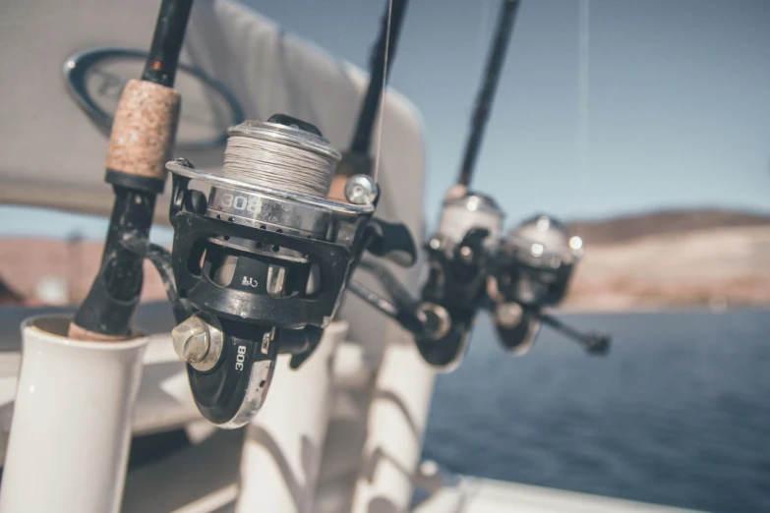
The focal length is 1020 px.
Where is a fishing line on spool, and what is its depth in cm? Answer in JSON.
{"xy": [277, 166], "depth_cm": 38.8}
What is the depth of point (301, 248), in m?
0.39
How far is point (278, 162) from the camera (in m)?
0.39
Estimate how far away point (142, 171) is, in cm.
45.8
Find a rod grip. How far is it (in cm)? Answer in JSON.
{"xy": [144, 130], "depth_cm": 46.6}
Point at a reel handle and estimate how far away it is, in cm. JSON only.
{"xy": [579, 337], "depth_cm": 66.6}
